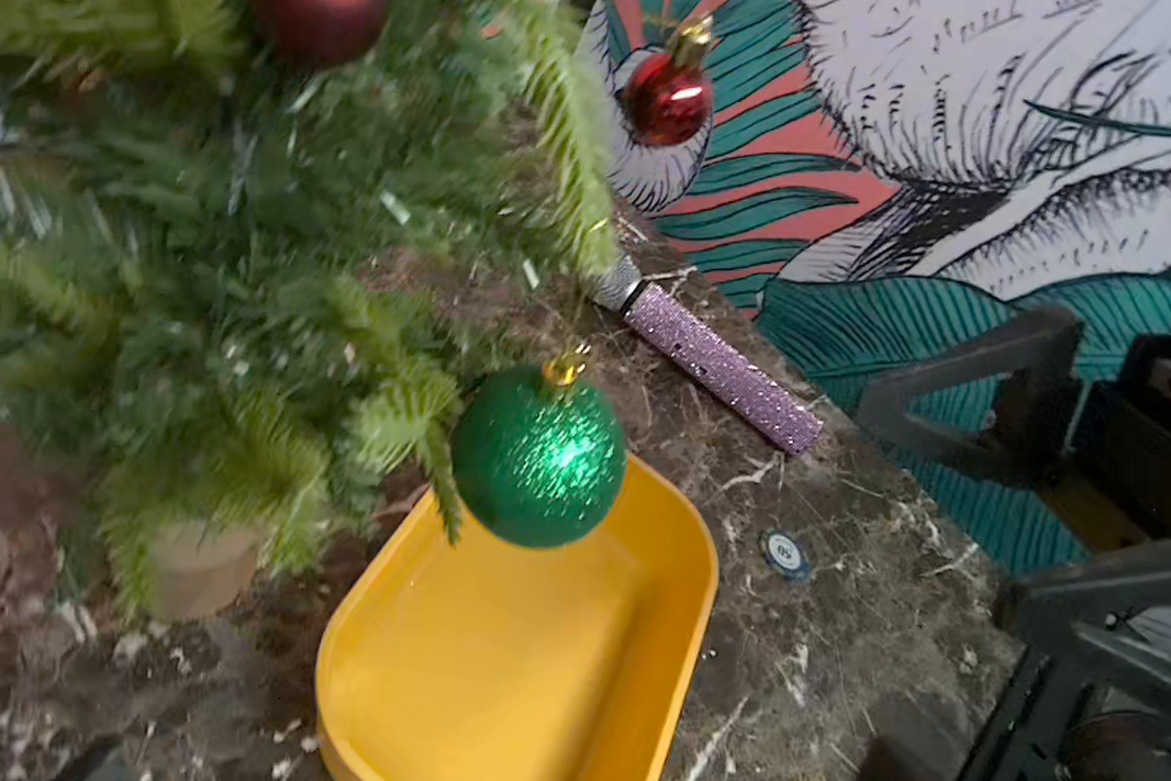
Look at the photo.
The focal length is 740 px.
Input: i need the depth for the yellow tray near 504,665
Measure in mm. Answer in JSON.
Output: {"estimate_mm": 417}
Input: i need the depth for the glittery green ball near 542,441
Measure in mm. Answer in JSON.
Output: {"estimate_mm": 221}
Input: Tell me how wide the glittery green ball near 542,441 is. Measure in mm. Answer in JSON.
Output: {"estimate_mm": 54}
Input: how far apart the yellow tray near 504,665 and the glittery green ball near 542,441
Measure in mm. Answer in JSON.
Output: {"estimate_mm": 240}
